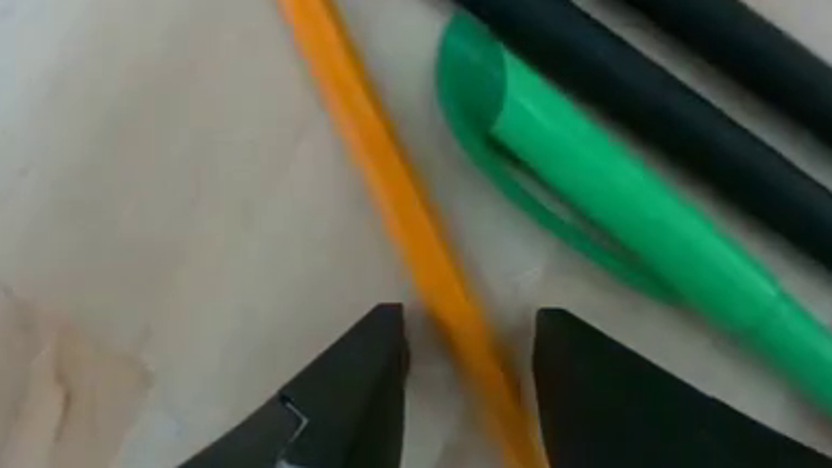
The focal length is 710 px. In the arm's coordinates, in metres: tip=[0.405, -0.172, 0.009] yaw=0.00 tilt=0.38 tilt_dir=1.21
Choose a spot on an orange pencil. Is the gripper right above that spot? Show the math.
Orange pencil: pixel (358, 120)
Spot straight below the gripper: (469, 338)
Gap right in the image ≈ -0.018 m
Gap up in the image ≈ 0.032 m
Image right, in the arm's axes = (cos(yaw), sin(yaw)) = (cos(0.00), sin(0.00)) = (1.000, 0.000)
Image up, in the arm's axes = (-sin(yaw), cos(yaw)) = (0.000, 1.000)
Move = gap right × image right + gap up × image up = -0.018 × (1.000, 0.000) + 0.032 × (0.000, 1.000) = (-0.018, 0.032) m
New position = tip + move = (0.405, -0.172) + (-0.018, 0.032) = (0.387, -0.140) m
Length of the move = √((-0.018)² + 0.032²) = 0.037 m
Lined up (within 0.02 m)? 0.037 ≥ 0.02, so no
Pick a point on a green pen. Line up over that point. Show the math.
Green pen: pixel (663, 240)
Spot straight below the gripper: (469, 338)
Gap right in the image ≈ 0.023 m
Gap up in the image ≈ 0.015 m
Image right, in the arm's axes = (cos(yaw), sin(yaw)) = (cos(0.00), sin(0.00)) = (1.000, 0.000)
Image up, in the arm's axes = (-sin(yaw), cos(yaw)) = (0.000, 1.000)
Move = gap right × image right + gap up × image up = 0.023 × (1.000, 0.000) + 0.015 × (0.000, 1.000) = (0.023, 0.015) m
New position = tip + move = (0.405, -0.172) + (0.023, 0.015) = (0.428, -0.157) m
Length of the move = √(0.023² + 0.015²) = 0.027 m
Already lined up (within 0.02 m)? 0.027 ≥ 0.02, so no
